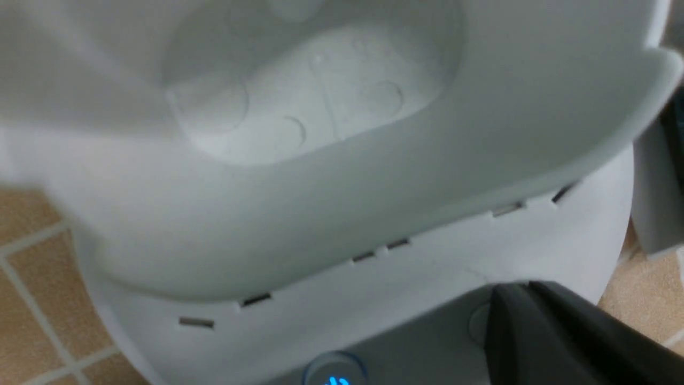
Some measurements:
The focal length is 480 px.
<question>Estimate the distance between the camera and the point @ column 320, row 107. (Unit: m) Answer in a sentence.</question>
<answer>The distance between the lens and the point @ column 320, row 107 is 0.103 metres.</answer>
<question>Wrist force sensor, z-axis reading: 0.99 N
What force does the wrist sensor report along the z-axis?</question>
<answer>0.99 N</answer>
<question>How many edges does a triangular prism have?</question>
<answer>Nine edges</answer>
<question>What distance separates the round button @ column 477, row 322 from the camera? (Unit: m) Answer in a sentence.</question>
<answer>The round button @ column 477, row 322 appears at a camera distance of 0.119 metres.</answer>
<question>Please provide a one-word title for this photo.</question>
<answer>Appliance</answer>
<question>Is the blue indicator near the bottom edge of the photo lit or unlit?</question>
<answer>Lit</answer>
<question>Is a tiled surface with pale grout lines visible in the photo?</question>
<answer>Yes, it is.</answer>
